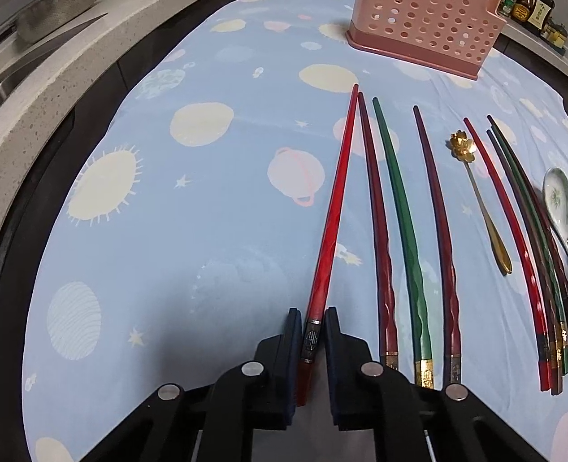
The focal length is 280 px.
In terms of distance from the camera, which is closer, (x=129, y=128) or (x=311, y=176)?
(x=311, y=176)

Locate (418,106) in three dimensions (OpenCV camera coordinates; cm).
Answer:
(11.7, -11.4, 20.8)

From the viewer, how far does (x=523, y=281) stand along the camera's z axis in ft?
0.423

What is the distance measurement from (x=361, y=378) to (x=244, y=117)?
0.597ft

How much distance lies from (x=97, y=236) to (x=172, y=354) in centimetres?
9.0

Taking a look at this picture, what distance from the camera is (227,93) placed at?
20.5cm

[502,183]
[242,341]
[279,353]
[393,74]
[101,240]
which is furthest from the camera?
[393,74]

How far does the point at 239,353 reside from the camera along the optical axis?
11.6 centimetres

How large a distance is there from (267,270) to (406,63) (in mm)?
286

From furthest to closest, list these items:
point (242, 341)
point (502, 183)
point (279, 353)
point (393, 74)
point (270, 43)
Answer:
point (270, 43)
point (393, 74)
point (502, 183)
point (242, 341)
point (279, 353)

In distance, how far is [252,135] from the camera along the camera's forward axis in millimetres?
180

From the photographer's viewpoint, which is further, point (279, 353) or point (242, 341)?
point (242, 341)

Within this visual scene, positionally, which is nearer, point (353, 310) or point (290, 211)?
point (353, 310)

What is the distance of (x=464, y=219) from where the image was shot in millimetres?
151

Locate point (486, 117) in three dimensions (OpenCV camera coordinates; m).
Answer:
(0.209, -0.125, 0.215)

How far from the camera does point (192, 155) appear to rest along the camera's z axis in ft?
0.565

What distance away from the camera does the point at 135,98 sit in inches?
8.27

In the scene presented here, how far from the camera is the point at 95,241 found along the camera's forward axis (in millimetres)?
143

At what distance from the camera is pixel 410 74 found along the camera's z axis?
0.782 feet

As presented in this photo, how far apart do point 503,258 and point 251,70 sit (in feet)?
0.833

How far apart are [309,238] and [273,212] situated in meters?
0.025

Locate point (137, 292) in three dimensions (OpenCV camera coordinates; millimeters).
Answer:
(-78, 31, 129)

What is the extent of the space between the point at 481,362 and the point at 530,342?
47mm
